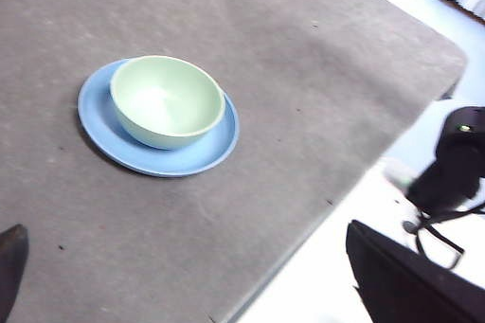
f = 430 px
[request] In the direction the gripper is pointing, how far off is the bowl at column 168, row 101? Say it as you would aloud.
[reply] seventeen inches
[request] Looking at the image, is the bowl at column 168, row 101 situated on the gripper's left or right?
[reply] left
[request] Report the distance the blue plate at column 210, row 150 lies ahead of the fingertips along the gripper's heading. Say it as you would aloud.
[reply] fifteen inches
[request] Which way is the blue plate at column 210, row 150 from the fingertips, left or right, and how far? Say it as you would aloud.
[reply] one inch right
